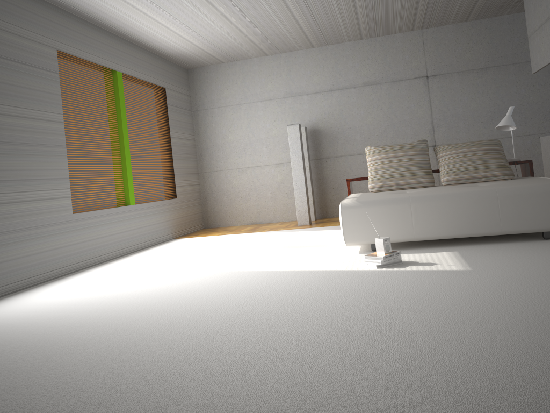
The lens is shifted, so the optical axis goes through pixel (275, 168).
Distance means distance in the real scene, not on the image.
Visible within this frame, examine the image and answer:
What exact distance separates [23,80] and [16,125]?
0.50 metres

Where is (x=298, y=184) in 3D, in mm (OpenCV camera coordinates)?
(388, 269, 7877)

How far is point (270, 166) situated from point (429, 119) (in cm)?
299

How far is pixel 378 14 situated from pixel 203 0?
2.82 m

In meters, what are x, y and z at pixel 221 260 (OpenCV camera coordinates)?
(-0.59, 1.00, 5.17)

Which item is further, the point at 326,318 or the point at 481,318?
the point at 326,318

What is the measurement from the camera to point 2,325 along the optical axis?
3.36m

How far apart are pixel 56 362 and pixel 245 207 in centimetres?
666

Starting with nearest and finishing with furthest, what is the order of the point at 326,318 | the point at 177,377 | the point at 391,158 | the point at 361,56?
the point at 177,377 → the point at 326,318 → the point at 391,158 → the point at 361,56

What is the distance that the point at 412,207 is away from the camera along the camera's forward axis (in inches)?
178

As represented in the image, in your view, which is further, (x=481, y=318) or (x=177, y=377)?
(x=481, y=318)

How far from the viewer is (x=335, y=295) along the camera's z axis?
3.18m

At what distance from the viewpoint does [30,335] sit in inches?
119

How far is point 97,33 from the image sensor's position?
643cm

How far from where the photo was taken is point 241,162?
909cm

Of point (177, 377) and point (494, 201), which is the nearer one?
point (177, 377)

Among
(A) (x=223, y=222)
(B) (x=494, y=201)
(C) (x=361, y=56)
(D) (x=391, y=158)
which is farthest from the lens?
(A) (x=223, y=222)

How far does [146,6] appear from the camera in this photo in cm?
596

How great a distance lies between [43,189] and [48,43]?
1.69m

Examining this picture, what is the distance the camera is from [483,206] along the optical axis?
4385 mm

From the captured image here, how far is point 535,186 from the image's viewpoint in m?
4.31

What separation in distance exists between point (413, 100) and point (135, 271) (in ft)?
18.4

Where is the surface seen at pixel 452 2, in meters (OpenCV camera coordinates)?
(2.64, -2.47, 7.07)
